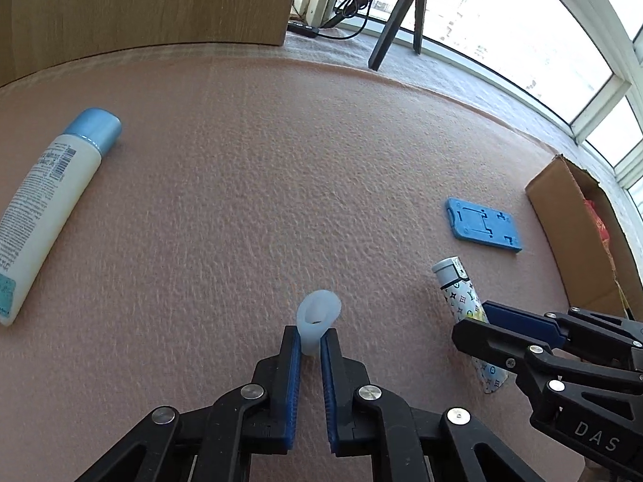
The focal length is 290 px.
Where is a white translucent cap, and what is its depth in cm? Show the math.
Position in the image: (320, 308)
Endpoints: (297, 311), (328, 328)
Apparent size = sqrt((328 - 297)**2 + (328 - 311)**2) = 35 px
Real size ~ 1.5 cm
Depth = focal length * real size / apparent size = 290 * 1.5 / 35 = 12.4 cm
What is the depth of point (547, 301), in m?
0.192
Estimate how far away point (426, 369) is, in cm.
14.1
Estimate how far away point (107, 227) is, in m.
0.132
